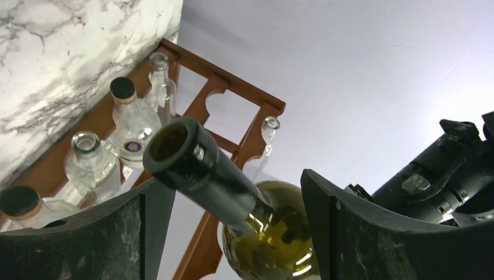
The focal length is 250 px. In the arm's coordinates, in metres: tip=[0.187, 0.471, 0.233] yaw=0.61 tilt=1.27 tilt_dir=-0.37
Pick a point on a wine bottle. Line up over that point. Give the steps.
Wine bottle: at (260, 211)
Going straight down, the gripper lands at: (239, 173)
Offset right in the image ≈ -0.010 m (measured in the arm's xy plane; from this camera angle, the point appears right of the landing spot)
Offset up in the image ≈ 0.014 m (measured in the arm's xy plane; from this camera angle, the point appears below the landing spot)
Image right, in the arm's axes = (cos(yaw), sin(yaw)) = (cos(0.61), sin(0.61)) = (0.820, 0.573)
Image up, in the arm's axes = (-sin(yaw), cos(yaw)) = (-0.573, 0.820)
Move = offset right × image right + offset up × image up = -0.010 × (0.820, 0.573) + 0.014 × (-0.573, 0.820) = (-0.016, 0.006) m
Target = tip + move = (0.187, 0.471) + (-0.016, 0.006) = (0.171, 0.477) m
Distance to move = √((-0.016)² + 0.006²) = 0.017 m
Already lined up (within 0.02 m)? 0.017 < 0.02, so yes
